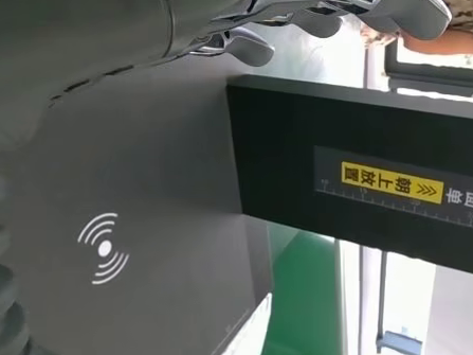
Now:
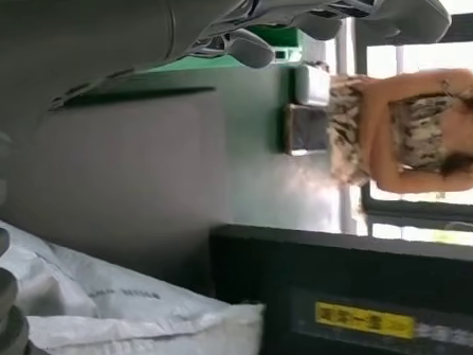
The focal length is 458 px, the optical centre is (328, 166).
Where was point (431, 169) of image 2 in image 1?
[466, 28]
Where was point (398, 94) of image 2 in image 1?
out of view
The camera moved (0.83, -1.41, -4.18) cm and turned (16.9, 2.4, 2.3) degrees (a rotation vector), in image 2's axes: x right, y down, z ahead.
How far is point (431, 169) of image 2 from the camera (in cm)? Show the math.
In image 1: (466, 28)
Lens distortion: small
With the camera's turn undone = (466, 28) rotated by (-16.9, -2.4, -2.3) degrees = (437, 163)
Shift in x = 437 − 431 = 6 px, too small to triangulate
Depth ≈ 129.7 cm
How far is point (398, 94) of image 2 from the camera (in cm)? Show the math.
In image 1: out of view, so can't triangulate
Depth ≈ 126.7 cm
